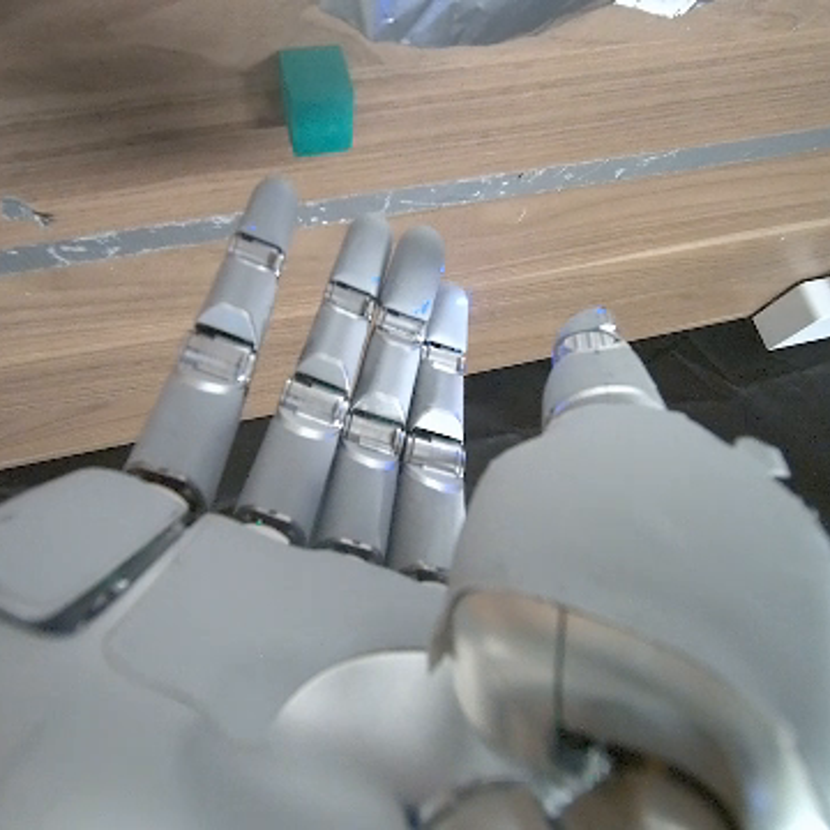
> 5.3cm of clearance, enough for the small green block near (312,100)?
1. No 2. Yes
2.
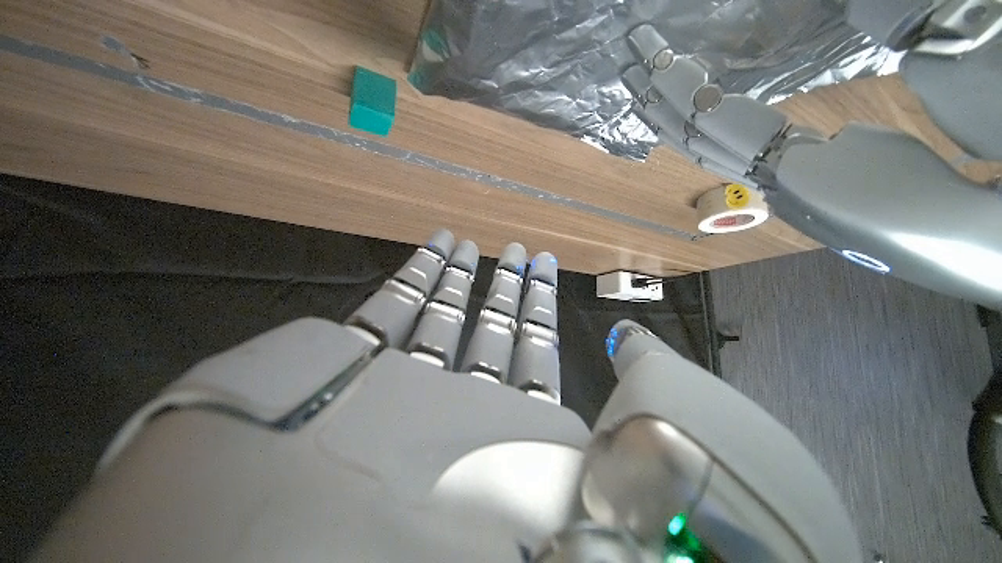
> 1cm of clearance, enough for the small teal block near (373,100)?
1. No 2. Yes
1.
